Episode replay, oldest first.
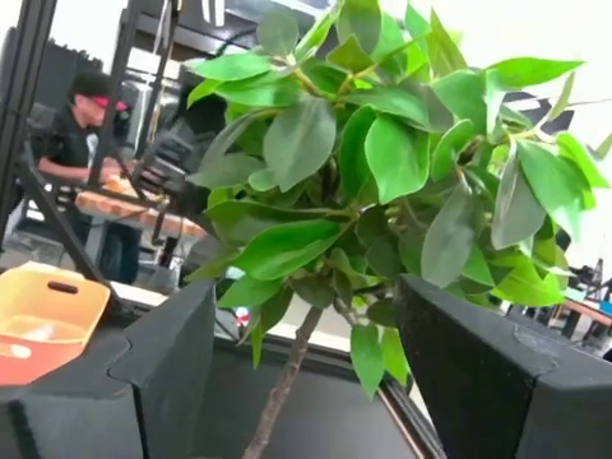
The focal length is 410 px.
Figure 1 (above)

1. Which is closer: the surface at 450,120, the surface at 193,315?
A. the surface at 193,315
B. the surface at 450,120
A
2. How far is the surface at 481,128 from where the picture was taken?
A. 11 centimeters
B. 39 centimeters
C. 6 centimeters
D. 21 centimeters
D
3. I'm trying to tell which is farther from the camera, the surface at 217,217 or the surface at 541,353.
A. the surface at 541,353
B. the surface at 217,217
B
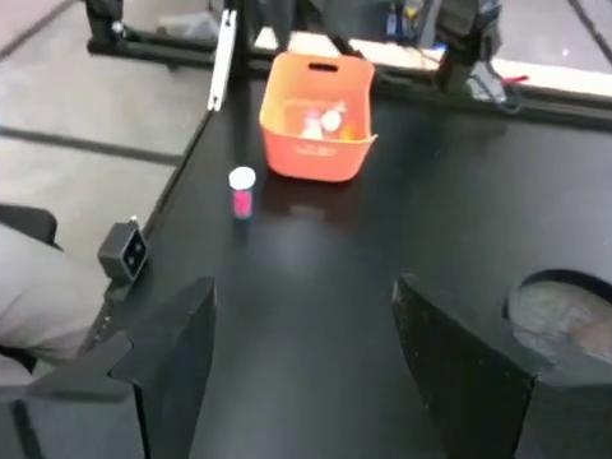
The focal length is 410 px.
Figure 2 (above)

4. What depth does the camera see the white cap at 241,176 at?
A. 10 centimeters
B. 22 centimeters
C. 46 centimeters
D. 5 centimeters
C
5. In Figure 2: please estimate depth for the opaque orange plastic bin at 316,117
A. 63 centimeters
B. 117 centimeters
A
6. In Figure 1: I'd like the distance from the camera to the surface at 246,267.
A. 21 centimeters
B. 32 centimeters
A
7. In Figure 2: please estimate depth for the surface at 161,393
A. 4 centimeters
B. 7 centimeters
B
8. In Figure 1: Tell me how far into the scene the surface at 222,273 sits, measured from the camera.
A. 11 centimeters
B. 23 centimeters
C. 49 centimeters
B
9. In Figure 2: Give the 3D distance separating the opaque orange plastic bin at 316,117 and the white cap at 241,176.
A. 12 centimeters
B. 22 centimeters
B
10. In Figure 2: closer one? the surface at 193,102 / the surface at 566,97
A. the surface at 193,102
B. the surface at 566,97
B
